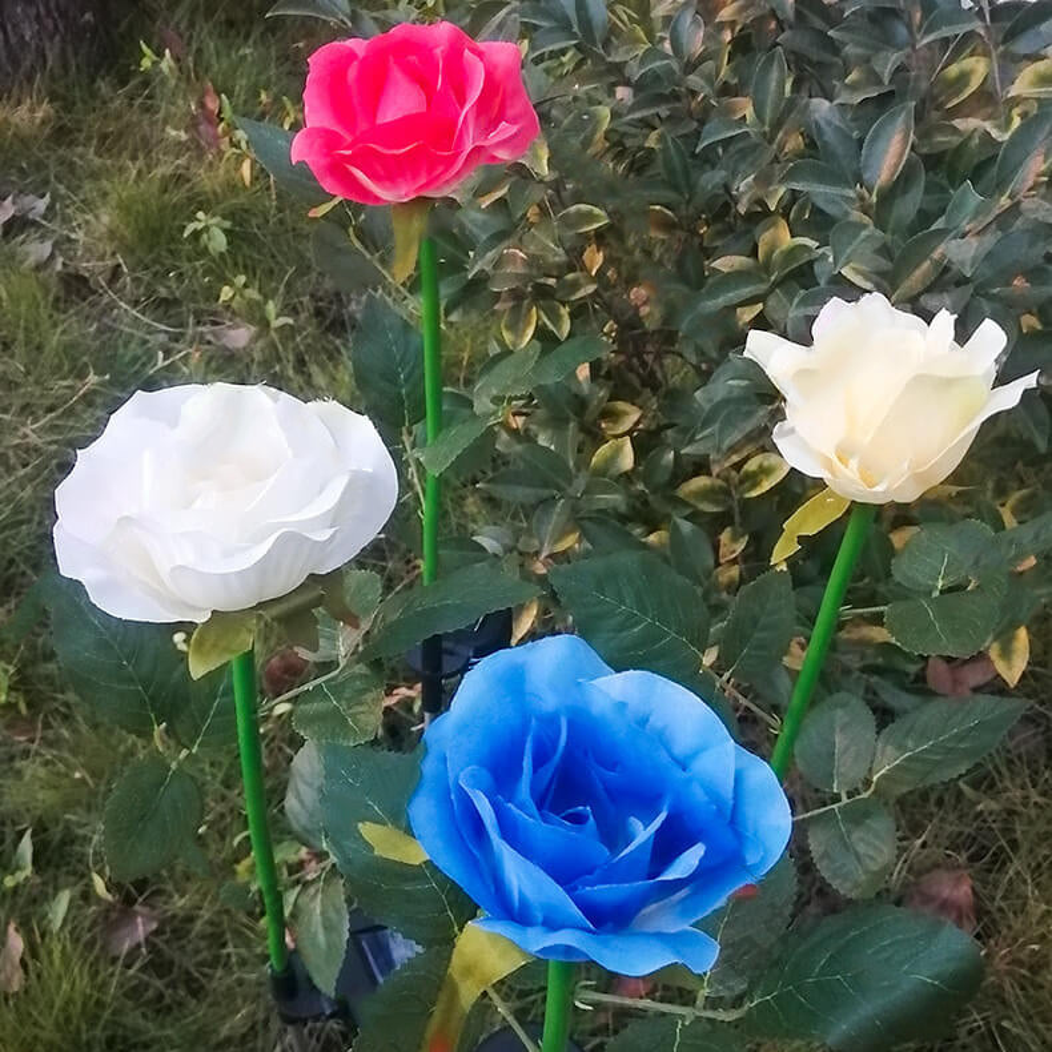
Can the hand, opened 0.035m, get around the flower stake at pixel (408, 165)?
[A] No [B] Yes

[A] No

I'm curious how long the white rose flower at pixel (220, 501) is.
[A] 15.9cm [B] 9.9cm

[B] 9.9cm

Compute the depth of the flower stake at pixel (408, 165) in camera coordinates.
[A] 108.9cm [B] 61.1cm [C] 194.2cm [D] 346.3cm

[B] 61.1cm

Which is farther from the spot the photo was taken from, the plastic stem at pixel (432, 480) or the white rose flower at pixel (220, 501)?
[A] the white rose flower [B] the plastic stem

[B] the plastic stem

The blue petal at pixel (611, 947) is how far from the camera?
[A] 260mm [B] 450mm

[B] 450mm

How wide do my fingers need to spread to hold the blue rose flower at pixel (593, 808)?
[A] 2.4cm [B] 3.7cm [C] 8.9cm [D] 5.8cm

[C] 8.9cm

